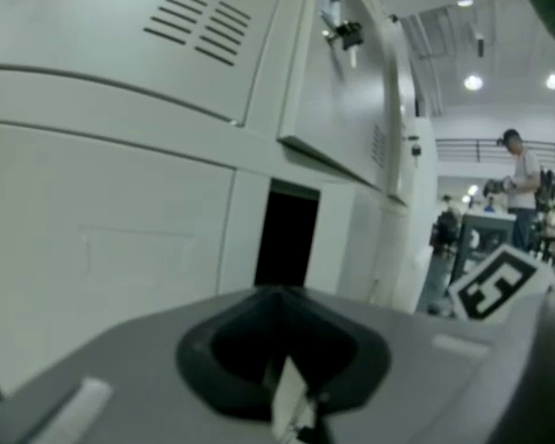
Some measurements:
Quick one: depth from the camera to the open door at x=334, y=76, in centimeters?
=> Approx. 14.6 centimeters.
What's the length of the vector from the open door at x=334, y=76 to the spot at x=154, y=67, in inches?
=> Approx. 6.7 inches.
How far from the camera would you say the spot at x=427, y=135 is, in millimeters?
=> Approx. 474 millimeters.
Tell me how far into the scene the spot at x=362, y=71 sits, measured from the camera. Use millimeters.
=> Approx. 188 millimeters.
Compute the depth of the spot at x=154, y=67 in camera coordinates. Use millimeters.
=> Approx. 65 millimeters.
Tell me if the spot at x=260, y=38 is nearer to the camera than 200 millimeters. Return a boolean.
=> True
